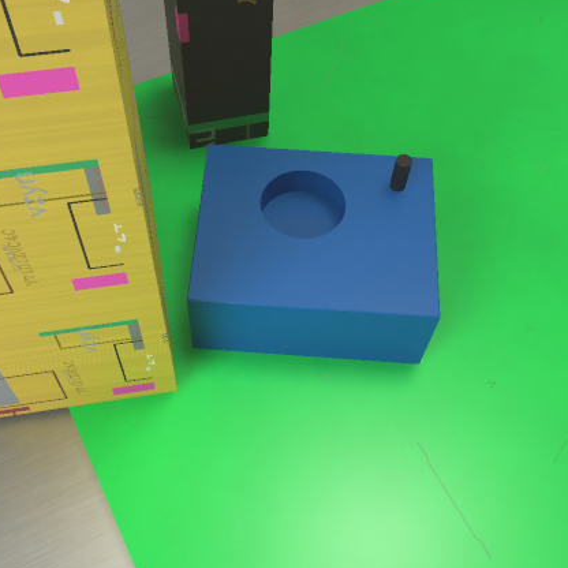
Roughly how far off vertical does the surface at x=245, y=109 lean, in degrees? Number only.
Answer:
0
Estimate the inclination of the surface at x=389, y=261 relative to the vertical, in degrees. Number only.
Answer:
90
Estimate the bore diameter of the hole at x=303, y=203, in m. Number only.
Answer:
0.03
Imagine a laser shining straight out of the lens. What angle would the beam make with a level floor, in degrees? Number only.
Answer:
58
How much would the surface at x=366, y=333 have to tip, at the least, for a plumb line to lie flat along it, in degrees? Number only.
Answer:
0
